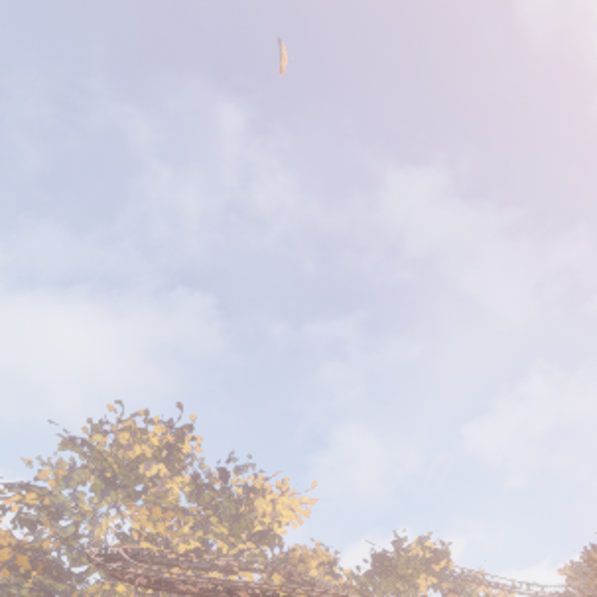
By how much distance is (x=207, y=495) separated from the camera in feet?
218

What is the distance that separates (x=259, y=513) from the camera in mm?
70212

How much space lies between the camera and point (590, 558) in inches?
1661

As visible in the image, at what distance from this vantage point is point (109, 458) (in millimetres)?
69562

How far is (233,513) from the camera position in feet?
218

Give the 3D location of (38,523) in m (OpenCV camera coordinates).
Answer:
(-29.92, 27.29, 75.83)

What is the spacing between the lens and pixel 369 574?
58031 mm

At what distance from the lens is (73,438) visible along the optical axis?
67481mm

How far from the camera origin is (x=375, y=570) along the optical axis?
5721 cm

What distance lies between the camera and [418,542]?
209ft
